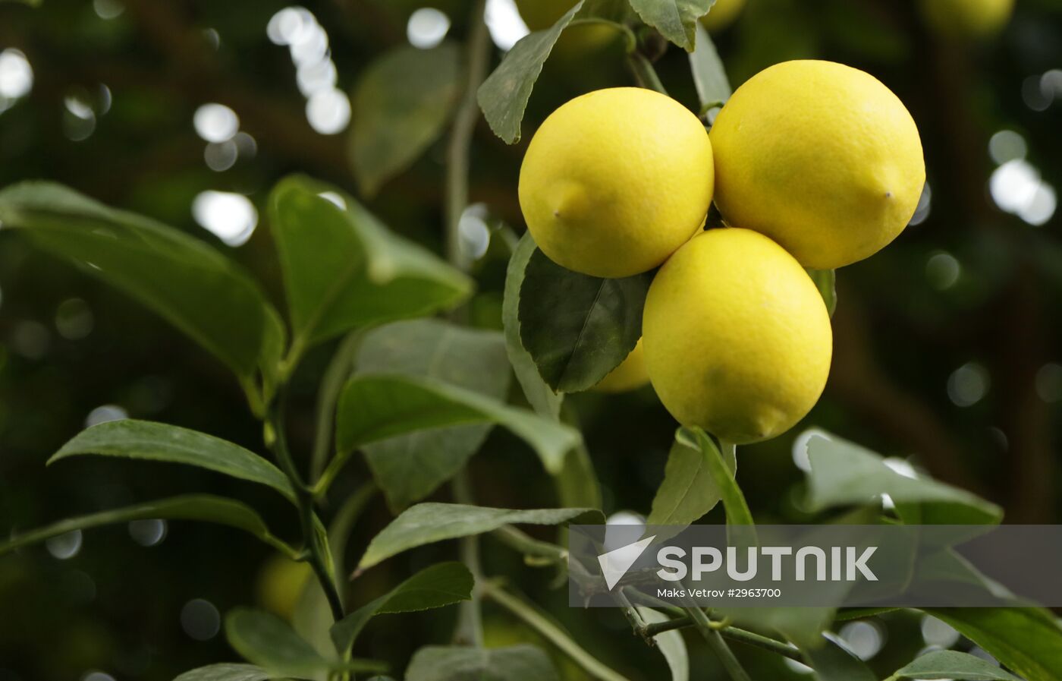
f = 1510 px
How wide do my fingers need to spread to hold the lemon at <737, 335>? Answer in centimetres. A rough figure will do.
6 centimetres
